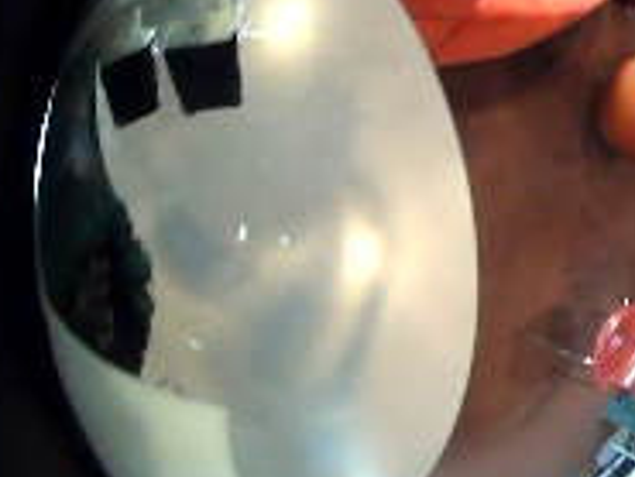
As the crow flies, the surface at (417,300) to the surface at (499,344) is 45 inches.
As the crow flies, the surface at (389,108) to the surface at (612,427) is 125 inches.
As the crow flies, the surface at (300,310) to the surface at (286,108) is 6 inches.
The photo places the surface at (417,300) at a depth of 9 inches.
Of the two, the surface at (389,108) and the surface at (612,427), the one nearest the camera is the surface at (389,108).
Seen from the camera, the surface at (286,108) lies at a depth of 8 inches.
The surface at (489,262) has a depth from the camera of 37 inches.
In camera coordinates, the surface at (300,310) has a depth of 9 inches.
